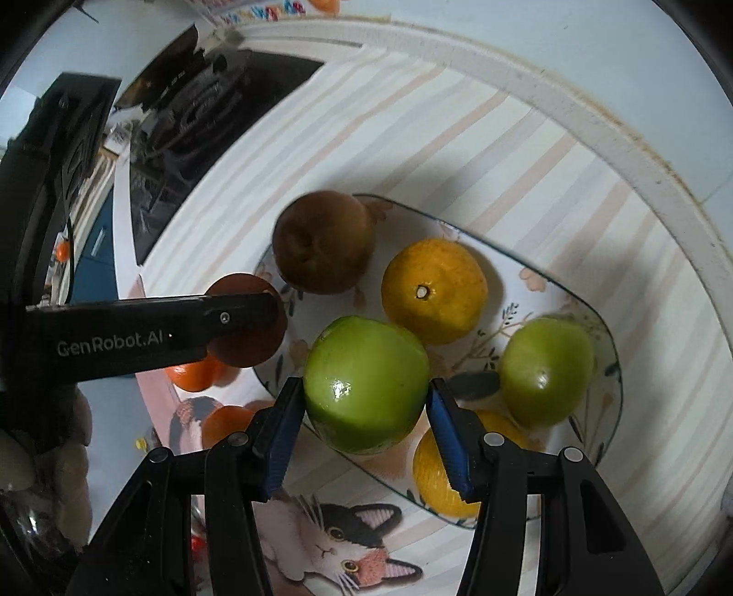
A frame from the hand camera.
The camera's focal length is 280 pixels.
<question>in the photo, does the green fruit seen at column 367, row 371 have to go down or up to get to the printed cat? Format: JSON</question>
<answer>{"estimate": "down"}</answer>
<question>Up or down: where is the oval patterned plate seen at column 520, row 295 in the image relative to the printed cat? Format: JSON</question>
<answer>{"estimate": "up"}</answer>
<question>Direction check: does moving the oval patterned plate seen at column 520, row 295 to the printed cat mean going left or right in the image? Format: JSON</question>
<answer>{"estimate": "left"}</answer>
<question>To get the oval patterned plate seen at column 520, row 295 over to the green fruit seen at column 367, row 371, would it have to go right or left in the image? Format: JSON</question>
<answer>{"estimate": "left"}</answer>
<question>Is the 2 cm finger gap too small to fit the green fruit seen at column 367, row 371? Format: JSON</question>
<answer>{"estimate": true}</answer>
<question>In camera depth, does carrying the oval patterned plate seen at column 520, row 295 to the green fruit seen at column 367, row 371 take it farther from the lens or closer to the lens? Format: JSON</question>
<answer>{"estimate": "closer"}</answer>
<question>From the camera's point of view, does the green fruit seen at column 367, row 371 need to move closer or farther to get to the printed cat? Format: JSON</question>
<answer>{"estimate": "farther"}</answer>
